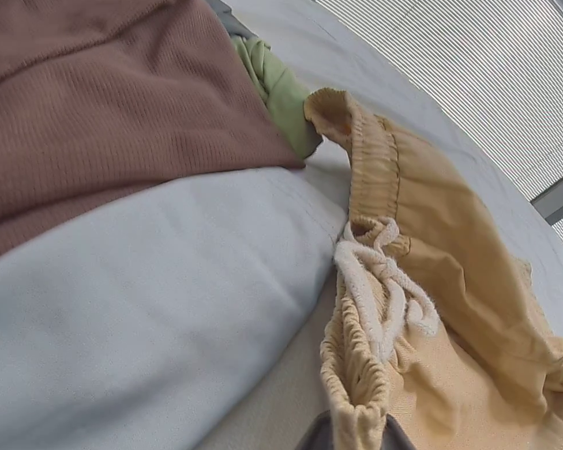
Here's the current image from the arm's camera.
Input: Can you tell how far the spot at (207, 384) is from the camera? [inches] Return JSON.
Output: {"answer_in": 4.4}
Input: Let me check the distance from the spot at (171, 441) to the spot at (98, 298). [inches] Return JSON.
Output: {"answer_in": 2.3}
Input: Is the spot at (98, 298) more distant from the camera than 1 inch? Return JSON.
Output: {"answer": true}
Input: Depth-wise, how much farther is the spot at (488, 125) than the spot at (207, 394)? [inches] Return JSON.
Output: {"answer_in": 35.3}
